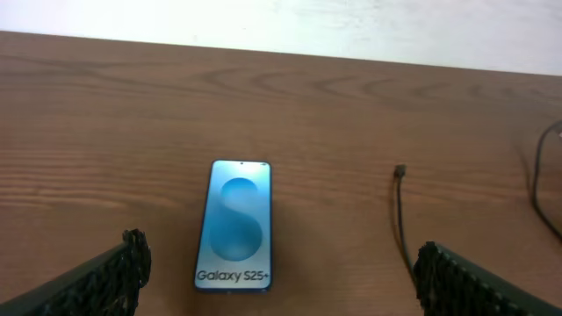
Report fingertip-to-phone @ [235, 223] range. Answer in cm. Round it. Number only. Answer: 22
